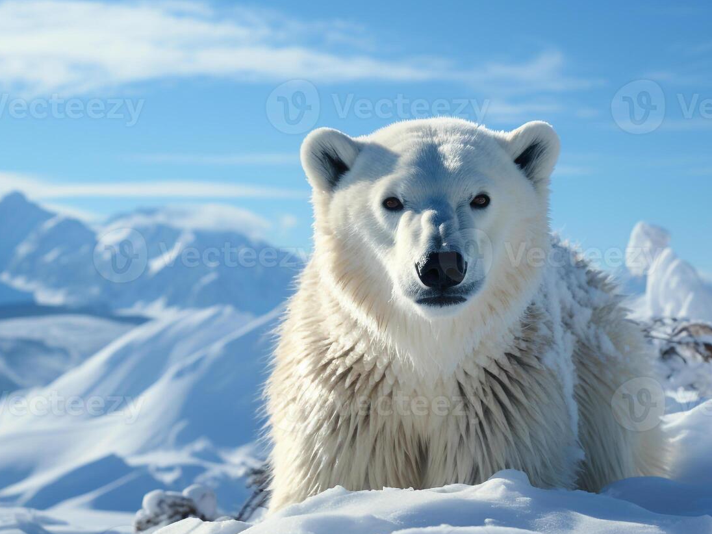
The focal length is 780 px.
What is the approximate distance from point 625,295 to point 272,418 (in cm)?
238

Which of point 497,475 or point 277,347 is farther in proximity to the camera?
point 277,347

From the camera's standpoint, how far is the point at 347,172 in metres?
4.04

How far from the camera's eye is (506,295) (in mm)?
3734

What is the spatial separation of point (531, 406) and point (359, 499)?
1.25 metres

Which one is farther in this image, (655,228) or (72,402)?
(655,228)

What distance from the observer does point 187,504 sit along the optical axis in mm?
7962

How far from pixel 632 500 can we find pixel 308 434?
1579mm

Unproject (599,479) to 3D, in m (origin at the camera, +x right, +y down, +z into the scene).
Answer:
(1.29, 1.13, 4.04)

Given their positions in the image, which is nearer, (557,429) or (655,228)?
(557,429)

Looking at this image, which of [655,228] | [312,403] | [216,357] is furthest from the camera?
[216,357]

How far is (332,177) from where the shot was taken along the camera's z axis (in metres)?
4.10

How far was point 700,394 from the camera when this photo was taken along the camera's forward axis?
10027 millimetres

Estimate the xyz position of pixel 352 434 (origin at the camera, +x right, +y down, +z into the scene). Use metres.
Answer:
(-0.02, 0.83, 3.84)

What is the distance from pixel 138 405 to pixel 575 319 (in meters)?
69.8

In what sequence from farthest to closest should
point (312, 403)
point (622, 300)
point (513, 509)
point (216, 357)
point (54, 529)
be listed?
point (216, 357) → point (54, 529) → point (622, 300) → point (312, 403) → point (513, 509)

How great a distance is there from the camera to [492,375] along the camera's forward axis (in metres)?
3.85

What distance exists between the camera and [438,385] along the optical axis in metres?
3.81

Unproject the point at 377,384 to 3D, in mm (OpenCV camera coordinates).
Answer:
(110, 583, 3884)

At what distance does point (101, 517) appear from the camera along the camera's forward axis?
26301 millimetres

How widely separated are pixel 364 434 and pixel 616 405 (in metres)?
1.48

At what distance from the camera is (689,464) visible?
475 centimetres

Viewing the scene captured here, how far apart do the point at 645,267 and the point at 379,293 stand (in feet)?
58.7
